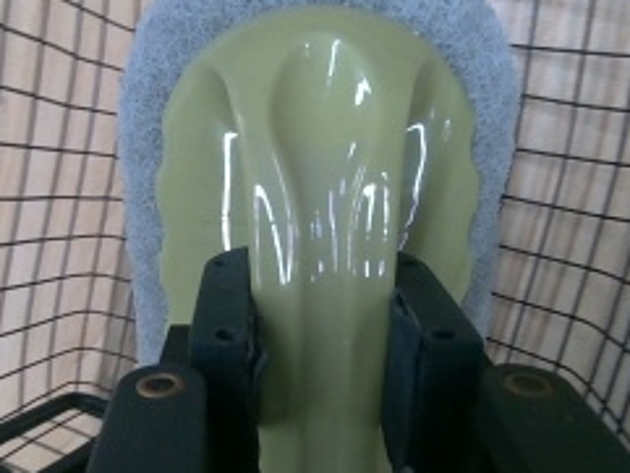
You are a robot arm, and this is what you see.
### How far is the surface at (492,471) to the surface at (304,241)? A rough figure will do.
4 centimeters

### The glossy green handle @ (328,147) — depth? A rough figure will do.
9 centimeters

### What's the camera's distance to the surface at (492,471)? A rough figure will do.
7 centimeters

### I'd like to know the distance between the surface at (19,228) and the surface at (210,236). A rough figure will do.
13 centimeters

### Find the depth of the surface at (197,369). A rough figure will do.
7 centimeters

